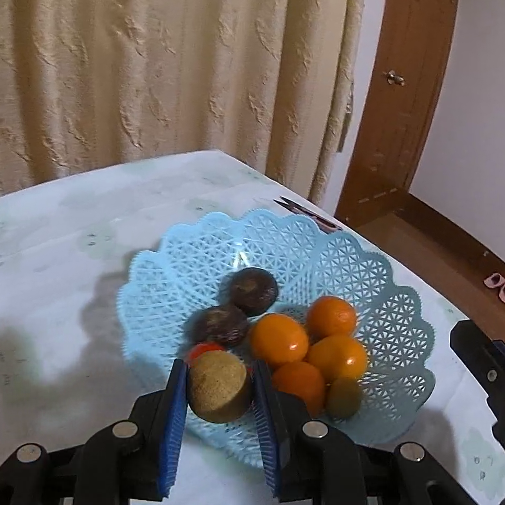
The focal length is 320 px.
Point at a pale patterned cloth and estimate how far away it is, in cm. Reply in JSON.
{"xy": [14, 64], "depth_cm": 41.1}
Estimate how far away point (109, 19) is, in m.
0.418
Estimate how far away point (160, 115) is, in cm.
69.0
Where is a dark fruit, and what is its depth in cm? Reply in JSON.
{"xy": [253, 289], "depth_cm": 24.8}
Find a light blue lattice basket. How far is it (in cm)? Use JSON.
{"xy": [177, 279], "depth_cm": 24.9}
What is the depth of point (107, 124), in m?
0.575
